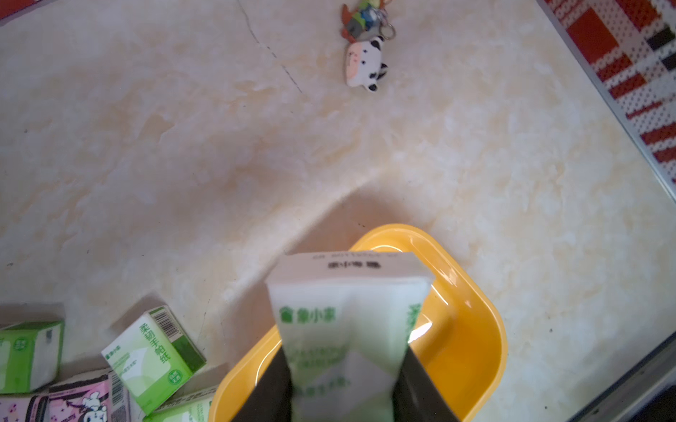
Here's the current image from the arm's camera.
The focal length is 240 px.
- From the camera's viewpoint, is the spot at pixel 172,390 closer in than the spot at pixel 120,30? Return a boolean.
- true
- From the camera's viewpoint, is the spot at pixel 322,294 closer in than the spot at pixel 477,92? Return a boolean.
- true
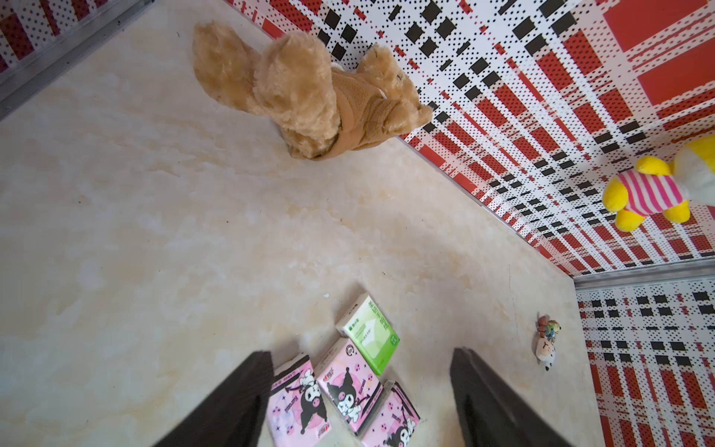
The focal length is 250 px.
- From the camera's viewpoint, is the spot at pixel 160,402 closer in than the spot at pixel 595,302? Return a boolean.
- true
- From the camera's viewpoint, is the spot at pixel 377,72 closer in than the spot at pixel 311,33? Return a boolean.
- true
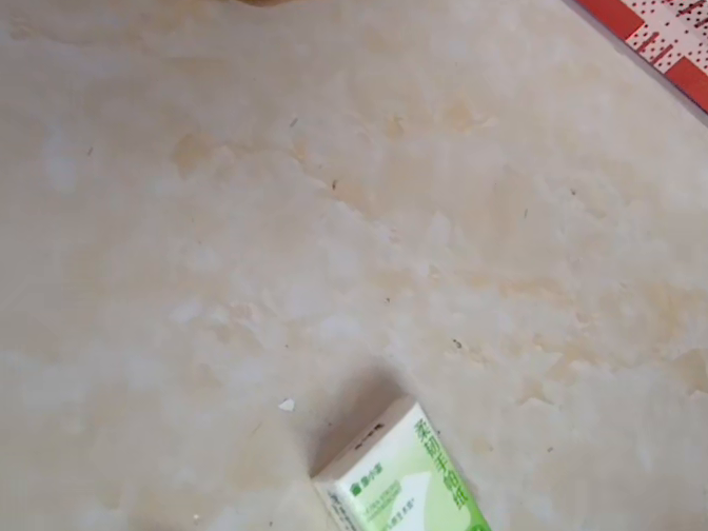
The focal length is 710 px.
- From the camera's viewpoint, is the spot at pixel 656,356 closer in than the spot at pixel 222,202? Return a boolean.
- false
- From the camera's viewpoint, is the spot at pixel 143,31 closer in than the spot at pixel 621,180? Return a boolean.
- true
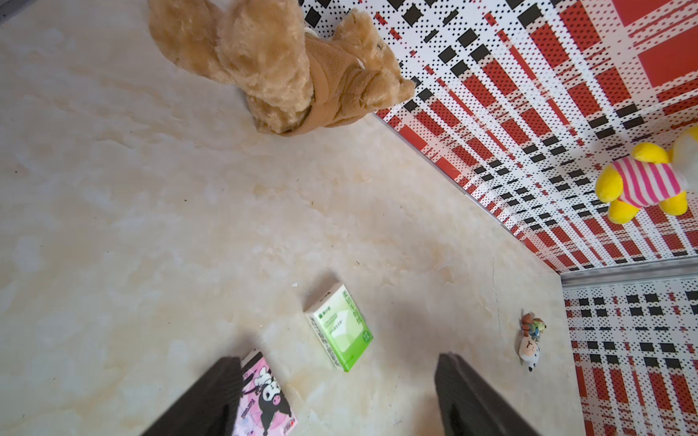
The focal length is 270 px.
- From the camera's viewpoint, is the spot at pixel 372,13 closer in than the spot at pixel 513,365? Return a boolean.
- true
